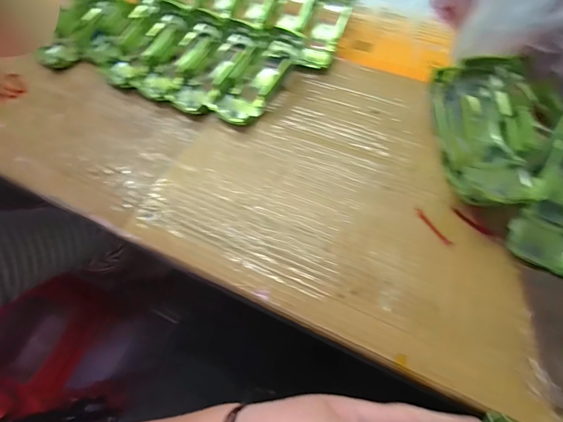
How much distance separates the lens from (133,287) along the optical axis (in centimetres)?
107.5

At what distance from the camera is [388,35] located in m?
0.458

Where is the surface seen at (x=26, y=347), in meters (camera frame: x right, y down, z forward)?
(-0.966, 0.516, 1.314)

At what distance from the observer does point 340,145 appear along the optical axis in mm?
366

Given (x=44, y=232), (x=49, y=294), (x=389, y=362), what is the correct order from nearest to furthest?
(x=389, y=362), (x=44, y=232), (x=49, y=294)

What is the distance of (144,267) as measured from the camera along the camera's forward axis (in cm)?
108.7

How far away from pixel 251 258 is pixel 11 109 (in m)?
0.351

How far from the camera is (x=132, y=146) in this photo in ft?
1.228

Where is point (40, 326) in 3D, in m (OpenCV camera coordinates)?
(-0.939, 0.452, 1.356)

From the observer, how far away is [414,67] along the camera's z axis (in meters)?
0.421

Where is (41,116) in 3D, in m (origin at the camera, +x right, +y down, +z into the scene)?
(-0.279, -0.111, 0.405)

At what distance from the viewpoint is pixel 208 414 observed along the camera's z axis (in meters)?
0.263

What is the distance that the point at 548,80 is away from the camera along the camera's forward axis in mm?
343

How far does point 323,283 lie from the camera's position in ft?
0.950

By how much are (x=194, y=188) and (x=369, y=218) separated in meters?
0.173

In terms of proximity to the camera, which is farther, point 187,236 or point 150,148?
point 150,148

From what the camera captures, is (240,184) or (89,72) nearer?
(240,184)

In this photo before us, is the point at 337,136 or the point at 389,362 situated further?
the point at 337,136

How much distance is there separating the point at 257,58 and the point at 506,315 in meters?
0.367

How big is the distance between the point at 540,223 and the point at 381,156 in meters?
0.147

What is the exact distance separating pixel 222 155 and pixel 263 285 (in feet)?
0.501

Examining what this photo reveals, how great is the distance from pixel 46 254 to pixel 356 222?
2.142 ft

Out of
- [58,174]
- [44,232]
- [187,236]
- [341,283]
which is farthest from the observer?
[44,232]
